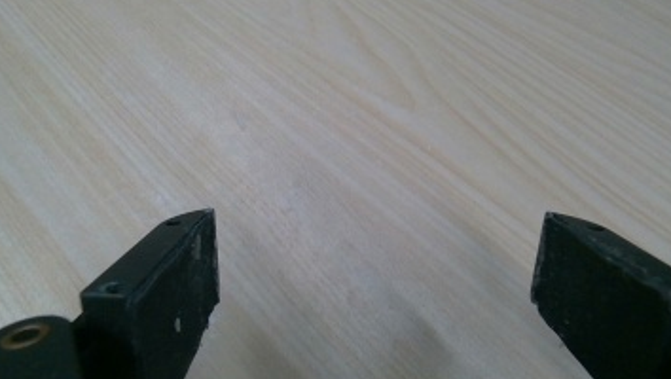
What distance is pixel [353, 27] from the camera at? Roughly is fine.
Around 18 cm.

What distance is pixel [359, 249] from the camera at? Roughly is fine.
Around 13 cm.

What distance is pixel [196, 281] from the camera at? Roughly is fine.
Around 8 cm.

What distance is pixel [546, 154] from the camera at? Roughly is fine.
Around 16 cm.

What distance is pixel [408, 342] from the camera at? Roughly is fine.
Around 12 cm.

What distance is pixel [510, 364] from the camera at? Roughly is fine.
Around 12 cm.

how far away is pixel [230, 82] from the camera in this shot
Roughly is fine.
About 16 cm from the camera.

distance pixel [353, 27] and pixel [408, 342]
Roughly is fine.
Roughly 13 cm in a straight line.

